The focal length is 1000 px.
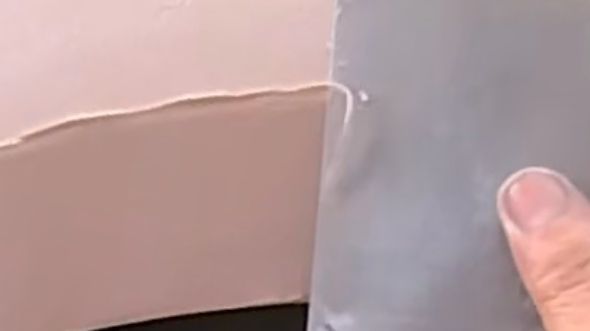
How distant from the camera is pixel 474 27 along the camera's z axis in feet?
0.897

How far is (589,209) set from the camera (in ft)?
0.846

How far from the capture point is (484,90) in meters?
0.274

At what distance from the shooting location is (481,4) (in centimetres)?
27.2

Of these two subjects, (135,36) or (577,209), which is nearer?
(577,209)

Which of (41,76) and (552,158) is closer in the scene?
(552,158)

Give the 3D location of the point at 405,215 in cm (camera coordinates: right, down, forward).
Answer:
(3.1, 1.4, 28.1)

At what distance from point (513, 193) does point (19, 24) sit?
0.151 meters

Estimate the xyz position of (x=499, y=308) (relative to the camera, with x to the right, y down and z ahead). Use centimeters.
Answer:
(5.4, 3.8, 27.3)

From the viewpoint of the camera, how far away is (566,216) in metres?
0.258

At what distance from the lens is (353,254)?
284 millimetres

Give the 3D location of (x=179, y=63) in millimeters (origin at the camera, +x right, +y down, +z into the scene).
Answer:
(-34, -30, 291)

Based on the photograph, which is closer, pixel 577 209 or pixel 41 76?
pixel 577 209

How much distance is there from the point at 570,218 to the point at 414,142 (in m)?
0.047

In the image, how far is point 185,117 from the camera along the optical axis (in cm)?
29.1

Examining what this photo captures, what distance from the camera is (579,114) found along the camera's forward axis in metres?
0.267

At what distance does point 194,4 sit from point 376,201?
7.7cm

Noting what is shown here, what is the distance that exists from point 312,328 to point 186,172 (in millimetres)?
59

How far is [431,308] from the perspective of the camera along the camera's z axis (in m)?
0.278

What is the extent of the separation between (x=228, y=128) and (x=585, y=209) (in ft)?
0.329
